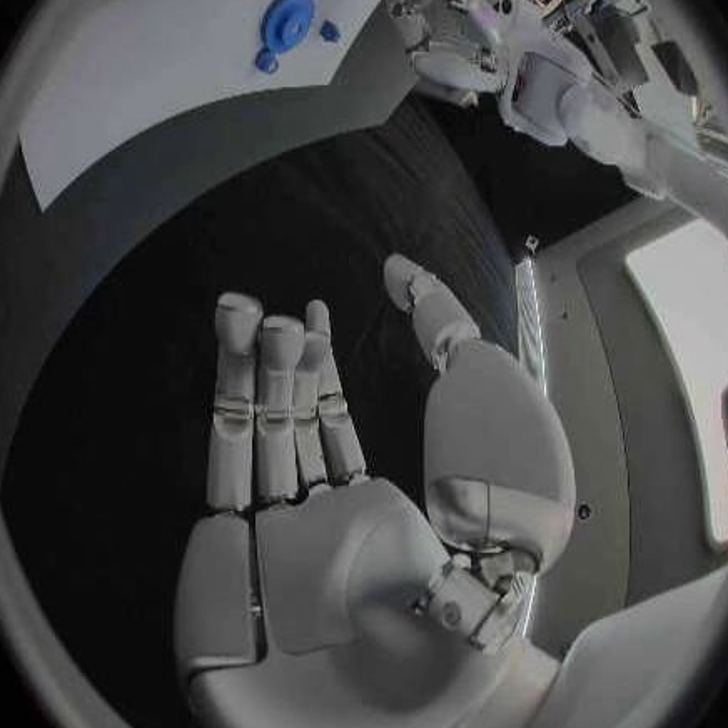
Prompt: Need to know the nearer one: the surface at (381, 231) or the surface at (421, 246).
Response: The surface at (381, 231)

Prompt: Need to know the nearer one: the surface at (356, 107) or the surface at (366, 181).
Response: The surface at (356, 107)

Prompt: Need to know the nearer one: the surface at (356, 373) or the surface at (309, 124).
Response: The surface at (309, 124)

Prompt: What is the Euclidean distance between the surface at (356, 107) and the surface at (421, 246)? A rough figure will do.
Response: 88 cm

